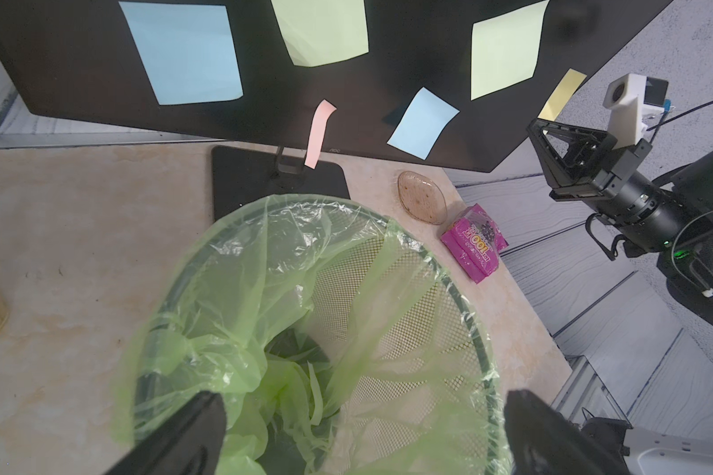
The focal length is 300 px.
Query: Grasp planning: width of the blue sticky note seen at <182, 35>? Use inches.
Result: I'd estimate 3.0 inches.
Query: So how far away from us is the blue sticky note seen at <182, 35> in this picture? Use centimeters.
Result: The blue sticky note seen at <182, 35> sits about 24.3 centimeters away.
